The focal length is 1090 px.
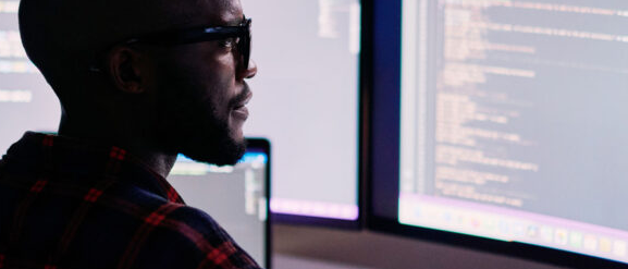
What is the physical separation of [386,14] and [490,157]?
0.64 feet

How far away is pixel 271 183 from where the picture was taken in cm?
130

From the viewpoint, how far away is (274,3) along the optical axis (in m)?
1.28

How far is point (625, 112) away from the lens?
105 cm

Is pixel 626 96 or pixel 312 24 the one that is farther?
pixel 312 24

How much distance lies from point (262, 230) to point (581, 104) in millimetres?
392

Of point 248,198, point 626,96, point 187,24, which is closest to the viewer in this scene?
point 187,24

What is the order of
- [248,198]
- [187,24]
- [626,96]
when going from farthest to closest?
[248,198] → [626,96] → [187,24]

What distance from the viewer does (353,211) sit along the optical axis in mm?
1284

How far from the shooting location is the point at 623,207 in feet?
3.51

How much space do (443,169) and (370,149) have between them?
99 millimetres

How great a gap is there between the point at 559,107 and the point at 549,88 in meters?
0.02

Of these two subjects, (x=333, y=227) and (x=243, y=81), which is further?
(x=333, y=227)

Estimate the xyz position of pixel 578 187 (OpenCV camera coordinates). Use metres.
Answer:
(0.26, 0.05, 1.10)

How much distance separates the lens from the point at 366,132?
4.18 feet

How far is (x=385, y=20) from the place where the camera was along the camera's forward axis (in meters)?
1.21

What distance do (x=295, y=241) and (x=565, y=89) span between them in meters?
0.55

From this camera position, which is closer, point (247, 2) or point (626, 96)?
point (626, 96)

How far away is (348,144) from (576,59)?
31cm

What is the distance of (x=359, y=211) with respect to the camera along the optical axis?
50.4 inches

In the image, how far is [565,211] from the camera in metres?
1.11

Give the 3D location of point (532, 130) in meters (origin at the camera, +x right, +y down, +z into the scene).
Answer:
(0.22, 0.00, 1.12)

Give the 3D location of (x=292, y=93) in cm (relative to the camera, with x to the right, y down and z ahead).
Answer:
(-3, -5, 129)
